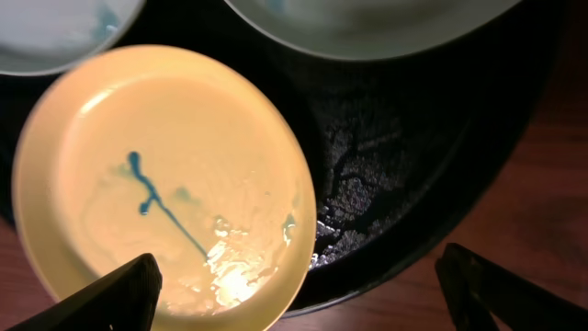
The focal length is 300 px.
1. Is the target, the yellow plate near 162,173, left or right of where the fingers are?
I'd say left.
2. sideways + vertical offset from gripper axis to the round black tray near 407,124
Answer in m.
It's 0.063 m right and 0.023 m up in the gripper's frame.
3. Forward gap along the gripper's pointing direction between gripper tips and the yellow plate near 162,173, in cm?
Roughly 9.2 cm.
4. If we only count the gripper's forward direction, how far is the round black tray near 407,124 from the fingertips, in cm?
8.6 cm along the approach axis.
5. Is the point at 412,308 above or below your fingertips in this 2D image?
The point at 412,308 appears below the fingertips in the 2D image.
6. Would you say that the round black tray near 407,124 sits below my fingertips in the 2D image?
No.
